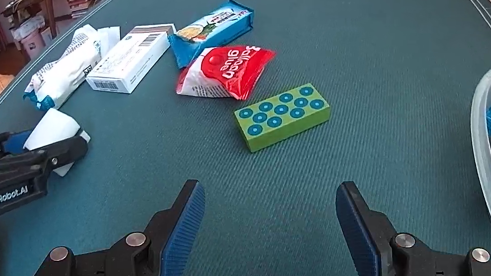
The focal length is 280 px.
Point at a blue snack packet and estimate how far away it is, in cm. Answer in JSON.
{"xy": [212, 29], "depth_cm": 27.0}
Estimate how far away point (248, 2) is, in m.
0.35
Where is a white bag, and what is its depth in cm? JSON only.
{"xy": [64, 72], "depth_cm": 24.0}
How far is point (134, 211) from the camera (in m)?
0.16
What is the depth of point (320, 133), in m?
0.19
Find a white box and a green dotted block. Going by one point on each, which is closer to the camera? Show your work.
White box: pixel (129, 65), depth: about 24.7 cm
Green dotted block: pixel (282, 115), depth: about 18.2 cm
Comparison: 18.2 < 24.7
Answer: green dotted block
